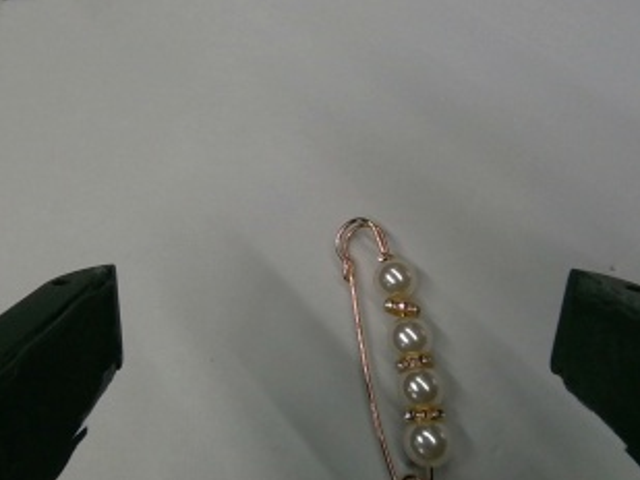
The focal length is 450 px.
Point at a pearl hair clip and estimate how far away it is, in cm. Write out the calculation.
Position in the image: (425, 437)
Opposite edges: (361, 362), (428, 348)
Apparent size = √((428 − 361)² + (362 − 348)²) = 68 px
True size ≈ 1.8 cm
Distance from the camera = focal length × true size ÷ apparent size = 450 × 1.8 ÷ 68 = 11.9 cm
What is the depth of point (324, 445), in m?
0.117
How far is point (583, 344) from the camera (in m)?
0.083
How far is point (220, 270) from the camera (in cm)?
14.1
